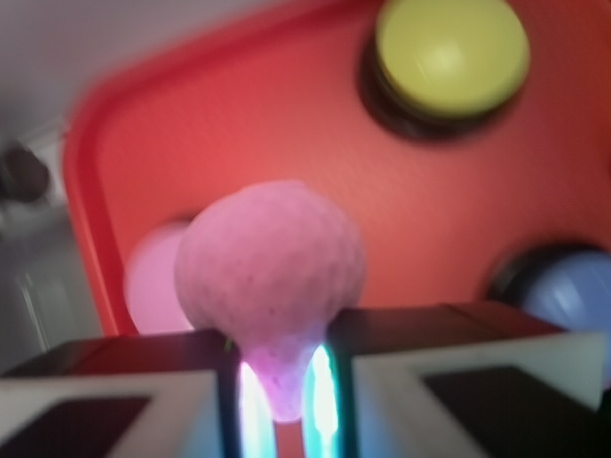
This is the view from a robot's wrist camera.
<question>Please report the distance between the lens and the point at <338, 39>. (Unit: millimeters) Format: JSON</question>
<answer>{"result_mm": 194}</answer>
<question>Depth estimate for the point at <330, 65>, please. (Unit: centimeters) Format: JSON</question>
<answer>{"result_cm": 19.4}</answer>
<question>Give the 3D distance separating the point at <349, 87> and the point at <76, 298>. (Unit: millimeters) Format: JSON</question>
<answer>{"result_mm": 234}</answer>
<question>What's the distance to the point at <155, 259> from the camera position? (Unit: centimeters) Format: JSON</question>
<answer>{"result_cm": 16.6}</answer>
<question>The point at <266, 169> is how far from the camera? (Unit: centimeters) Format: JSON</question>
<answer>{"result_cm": 19.5}</answer>
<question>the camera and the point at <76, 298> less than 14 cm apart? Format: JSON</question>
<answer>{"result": false}</answer>
